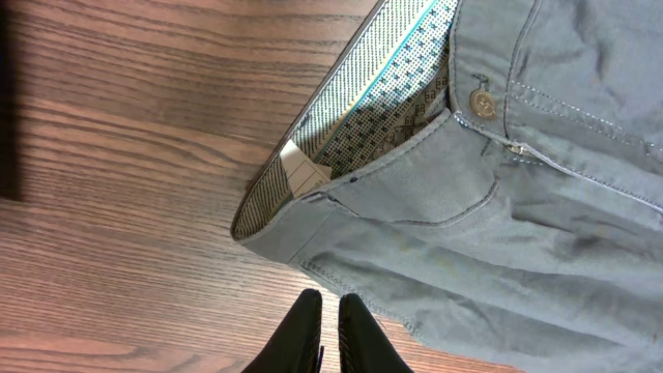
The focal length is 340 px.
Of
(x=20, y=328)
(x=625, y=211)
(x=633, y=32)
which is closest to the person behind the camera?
(x=633, y=32)

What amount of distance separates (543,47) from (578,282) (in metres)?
0.154

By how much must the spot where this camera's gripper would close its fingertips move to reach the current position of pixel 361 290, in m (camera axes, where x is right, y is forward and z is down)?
(0.018, 0.112, 0.030)

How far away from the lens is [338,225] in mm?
188

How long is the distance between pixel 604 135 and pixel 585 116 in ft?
0.052

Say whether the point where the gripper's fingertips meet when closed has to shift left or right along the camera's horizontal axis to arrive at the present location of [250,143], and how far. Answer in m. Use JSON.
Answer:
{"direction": "left", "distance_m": 0.046}

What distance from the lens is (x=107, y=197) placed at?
195 mm

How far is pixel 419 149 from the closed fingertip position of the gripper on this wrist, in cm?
9.2

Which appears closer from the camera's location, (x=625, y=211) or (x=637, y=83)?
(x=637, y=83)

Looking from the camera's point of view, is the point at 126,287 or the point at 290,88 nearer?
the point at 290,88

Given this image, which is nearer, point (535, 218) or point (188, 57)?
point (188, 57)

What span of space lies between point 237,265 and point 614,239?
23.8cm

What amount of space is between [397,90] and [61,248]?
221mm

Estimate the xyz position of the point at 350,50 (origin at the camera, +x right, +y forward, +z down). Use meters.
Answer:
(0.009, 0.170, -0.070)

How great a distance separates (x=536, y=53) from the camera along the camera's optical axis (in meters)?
0.170

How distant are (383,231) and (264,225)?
6.8cm

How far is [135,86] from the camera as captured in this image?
17.5 cm

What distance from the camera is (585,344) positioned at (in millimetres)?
235

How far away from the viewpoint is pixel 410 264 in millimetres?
202

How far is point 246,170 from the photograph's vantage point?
0.637 feet

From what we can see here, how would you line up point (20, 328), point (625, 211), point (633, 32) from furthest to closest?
point (20, 328) → point (625, 211) → point (633, 32)

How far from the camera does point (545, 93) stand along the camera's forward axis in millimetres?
176

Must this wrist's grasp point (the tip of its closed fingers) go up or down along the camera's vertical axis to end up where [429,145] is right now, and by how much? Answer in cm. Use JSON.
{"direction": "up", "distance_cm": 5.4}

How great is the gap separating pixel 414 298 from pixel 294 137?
124 millimetres

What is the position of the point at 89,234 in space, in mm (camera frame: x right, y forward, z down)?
(-148, 203, 29)

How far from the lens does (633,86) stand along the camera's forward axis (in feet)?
0.578

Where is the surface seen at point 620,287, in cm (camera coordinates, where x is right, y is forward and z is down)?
(19.3, 22.4, 6.7)
